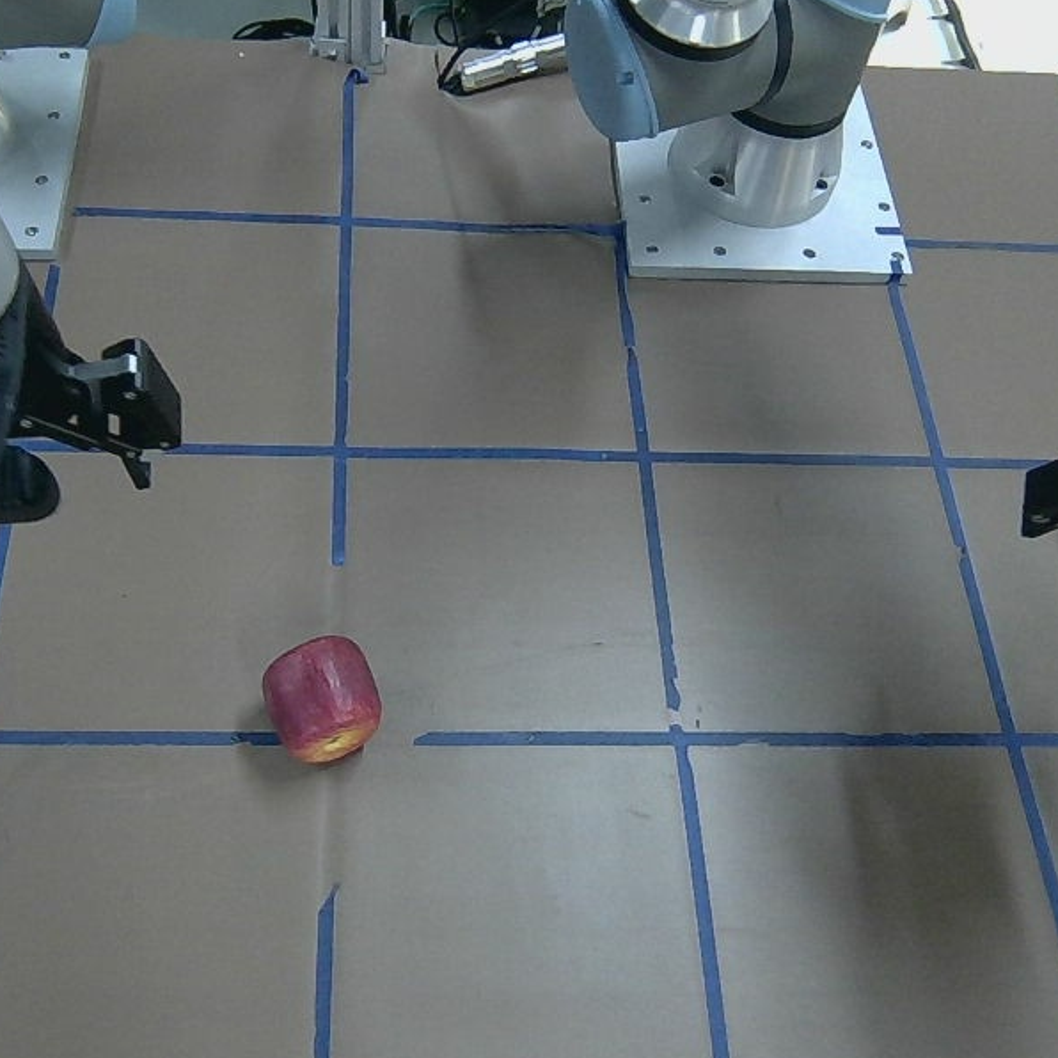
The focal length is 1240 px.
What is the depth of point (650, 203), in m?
1.099
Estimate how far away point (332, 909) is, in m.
0.796
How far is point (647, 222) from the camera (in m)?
1.090
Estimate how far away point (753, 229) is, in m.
1.090
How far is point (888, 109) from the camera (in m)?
1.197
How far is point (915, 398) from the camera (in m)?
1.031
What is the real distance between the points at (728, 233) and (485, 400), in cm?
28.4
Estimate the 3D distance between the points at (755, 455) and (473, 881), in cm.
41.6
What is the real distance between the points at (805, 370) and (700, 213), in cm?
17.7
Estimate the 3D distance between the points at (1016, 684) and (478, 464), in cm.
42.9
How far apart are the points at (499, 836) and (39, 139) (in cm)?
74.0
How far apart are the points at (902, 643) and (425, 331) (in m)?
0.452
